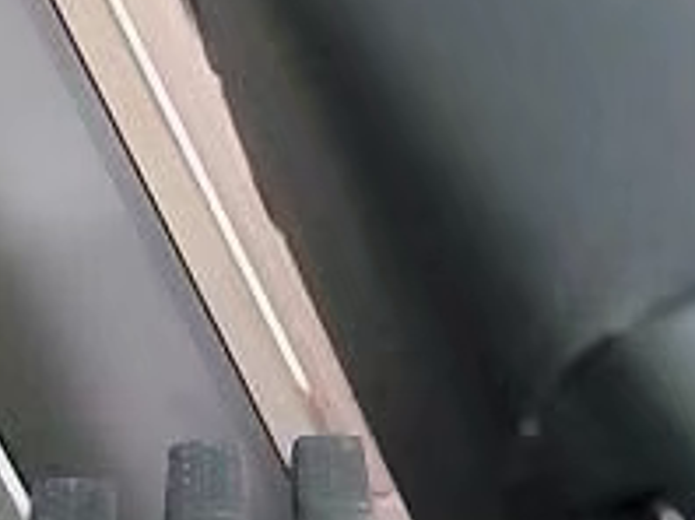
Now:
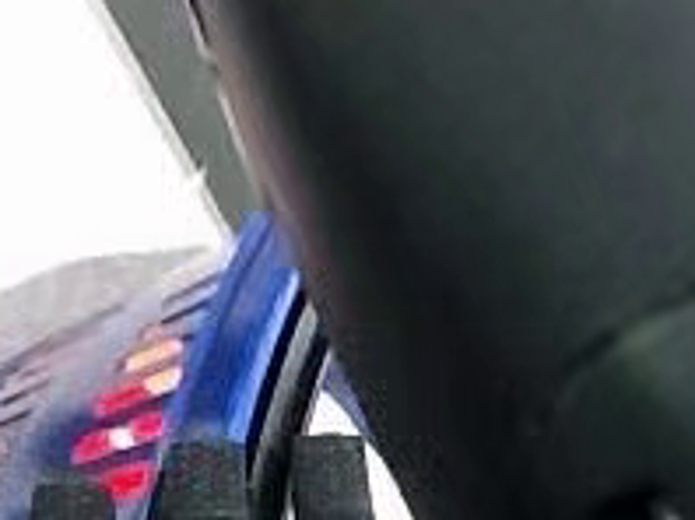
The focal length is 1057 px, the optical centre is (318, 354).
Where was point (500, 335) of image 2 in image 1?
on the gripper
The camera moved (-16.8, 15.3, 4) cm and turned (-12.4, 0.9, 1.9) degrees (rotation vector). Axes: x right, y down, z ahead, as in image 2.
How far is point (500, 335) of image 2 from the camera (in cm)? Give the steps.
In image 1: it moves with the camera, so can't triangulate
Depth by eye ≈ 5.9 cm
